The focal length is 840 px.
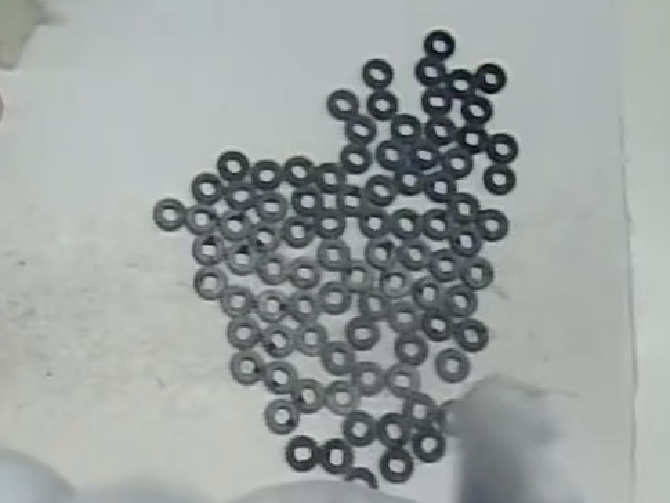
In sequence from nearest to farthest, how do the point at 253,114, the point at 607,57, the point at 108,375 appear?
the point at 108,375
the point at 253,114
the point at 607,57

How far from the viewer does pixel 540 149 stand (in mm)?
293

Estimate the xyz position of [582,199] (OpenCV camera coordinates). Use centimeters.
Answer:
(7.6, -1.6, 29.3)

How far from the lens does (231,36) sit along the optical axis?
28.2cm

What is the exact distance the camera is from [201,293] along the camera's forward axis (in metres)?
0.259

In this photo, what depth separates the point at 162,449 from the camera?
0.243m

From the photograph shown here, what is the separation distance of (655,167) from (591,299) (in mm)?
51

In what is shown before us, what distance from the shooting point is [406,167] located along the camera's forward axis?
0.283 m

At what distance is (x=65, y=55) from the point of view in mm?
268

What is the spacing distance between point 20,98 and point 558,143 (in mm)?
178

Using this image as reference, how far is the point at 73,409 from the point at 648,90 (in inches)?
8.54

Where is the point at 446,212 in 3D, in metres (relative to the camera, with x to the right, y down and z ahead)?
(0.033, -0.012, 0.282)

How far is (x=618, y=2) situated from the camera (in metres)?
0.313

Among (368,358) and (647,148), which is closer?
(368,358)

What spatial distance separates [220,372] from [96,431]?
0.042 metres

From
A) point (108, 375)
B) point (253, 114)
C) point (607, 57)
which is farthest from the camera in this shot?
point (607, 57)

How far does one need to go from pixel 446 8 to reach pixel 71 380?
0.578ft

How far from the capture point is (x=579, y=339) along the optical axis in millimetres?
280

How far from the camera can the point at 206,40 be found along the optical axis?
280 mm

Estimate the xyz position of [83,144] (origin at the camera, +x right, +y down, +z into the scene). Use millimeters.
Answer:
(-83, -35, 263)

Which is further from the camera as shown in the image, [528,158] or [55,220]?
[528,158]

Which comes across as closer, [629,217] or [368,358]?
[368,358]

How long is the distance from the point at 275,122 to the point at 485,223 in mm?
75
